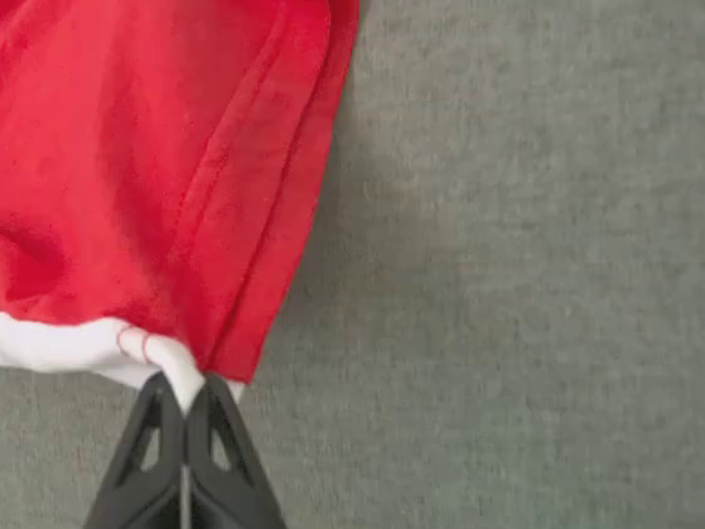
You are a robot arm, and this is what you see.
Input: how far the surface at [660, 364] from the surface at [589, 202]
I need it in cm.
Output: About 3.8 cm apart.
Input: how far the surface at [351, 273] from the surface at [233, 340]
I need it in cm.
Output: About 3.8 cm apart.
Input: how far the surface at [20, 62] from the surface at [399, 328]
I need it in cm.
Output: About 16.2 cm apart.
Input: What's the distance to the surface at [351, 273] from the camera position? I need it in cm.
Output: I'd estimate 17.0 cm.
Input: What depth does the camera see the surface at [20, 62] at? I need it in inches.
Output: Somewhere near 8.1 in.
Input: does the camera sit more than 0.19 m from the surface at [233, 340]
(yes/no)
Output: No.
